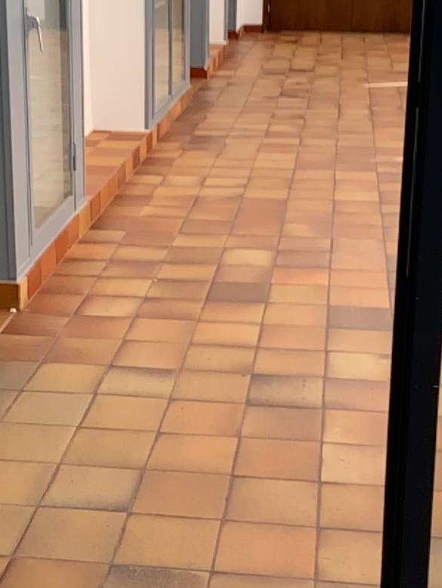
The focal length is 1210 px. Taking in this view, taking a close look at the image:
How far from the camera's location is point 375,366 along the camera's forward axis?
4106mm

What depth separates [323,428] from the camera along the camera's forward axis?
3670mm

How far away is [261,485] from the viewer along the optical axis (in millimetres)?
3342

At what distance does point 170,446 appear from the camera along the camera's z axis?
3.55m
